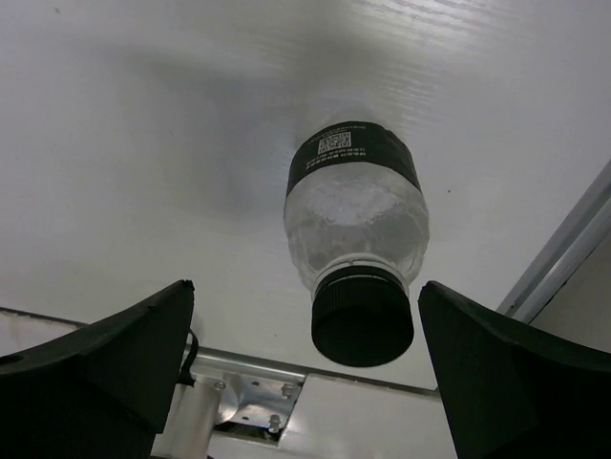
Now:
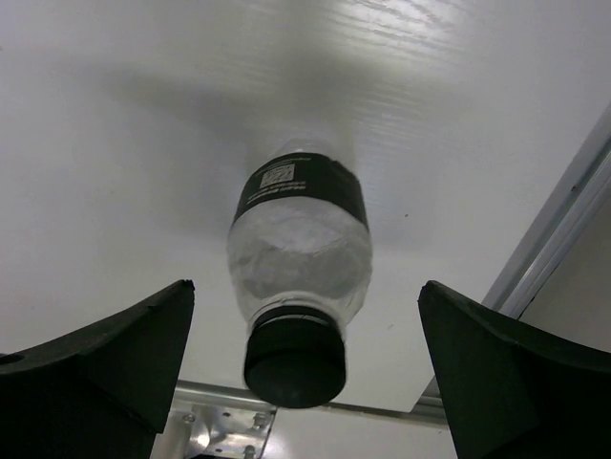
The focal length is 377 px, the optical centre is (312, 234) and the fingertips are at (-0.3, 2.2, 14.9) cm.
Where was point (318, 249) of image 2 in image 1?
[381, 213]
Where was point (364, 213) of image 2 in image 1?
[418, 183]
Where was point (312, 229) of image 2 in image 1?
[374, 194]
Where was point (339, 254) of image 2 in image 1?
[401, 218]
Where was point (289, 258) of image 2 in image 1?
[352, 222]
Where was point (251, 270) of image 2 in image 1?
[314, 232]
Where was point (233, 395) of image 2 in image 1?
[262, 365]
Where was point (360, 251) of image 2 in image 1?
[420, 216]
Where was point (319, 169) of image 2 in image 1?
[375, 137]
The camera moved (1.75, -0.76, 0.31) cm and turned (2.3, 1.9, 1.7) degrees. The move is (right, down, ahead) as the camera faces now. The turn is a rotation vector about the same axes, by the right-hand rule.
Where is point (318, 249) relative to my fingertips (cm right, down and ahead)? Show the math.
Match in image 1: (381, 213)
Lens distortion: small
Corrected for the turn = (381, 213) rotated by (-2.3, -1.9, -1.7) degrees = (368, 226)
Disparity in x = 368 - 318 = 50 px
Pixels from centre = 368 - 312 = 56 px
Depth = (focal length * move right - pixels from centre * move ahead) / disparity = (377 * 1.75 - 56 * 0.31) / 50 = (659.75 - 17.36) / 50 = 642.39 / 50 = 12.8 cm
Right of the camera = (x - centre x) * depth / focal length = (318 - 312) * 12.8 / 377 = 0.2 cm
Down from the camera = (y - centre y) * depth / focal length = (249 - 234) * 12.8 / 377 = 0.5 cm
Offset = (right, down, depth) - fingertips = (0.2, 0.5, 12.8) - (-0.3, 2.2, 14.9) = (0.5, -1.7, -2.1) cm
Is that point where the fingertips would close? no
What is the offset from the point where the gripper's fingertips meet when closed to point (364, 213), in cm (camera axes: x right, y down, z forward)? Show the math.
Match in image 1: (418, 183)
Lens distortion: small
Corrected for the turn = (418, 183) rotated by (-2.3, -1.9, -1.7) degrees = (403, 196)
Disparity in x = 403 - 364 = 39 px
Pixels from centre = 403 - 312 = 91 px
Depth = (focal length * move right - pixels from centre * move ahead) / disparity = (377 * 1.75 - 91 * 0.31) / 39 = (659.75 - 28.21) / 39 = 631.54 / 39 = 16.2 cm
Right of the camera = (x - centre x) * depth / focal length = (364 - 312) * 16.2 / 377 = 2.2 cm
Down from the camera = (y - centre y) * depth / focal length = (213 - 234) * 16.2 / 377 = -0.9 cm
Offset = (right, down, depth) - fingertips = (2.2, -0.9, 16.2) - (-0.3, 2.2, 14.9) = (2.5, -3.1, 1.3) cm
Is that point where the fingertips would close? no
